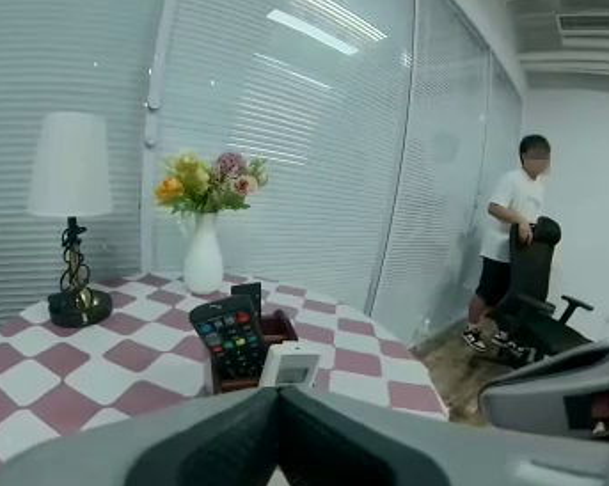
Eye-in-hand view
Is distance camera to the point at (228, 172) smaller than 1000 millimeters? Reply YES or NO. YES
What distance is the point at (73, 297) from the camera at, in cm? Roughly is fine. 39 centimeters
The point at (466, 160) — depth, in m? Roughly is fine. 1.70 meters
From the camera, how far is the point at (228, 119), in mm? 748 millimeters
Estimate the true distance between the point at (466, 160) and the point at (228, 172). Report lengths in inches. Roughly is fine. 70 inches
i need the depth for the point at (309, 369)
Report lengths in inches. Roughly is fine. 9 inches
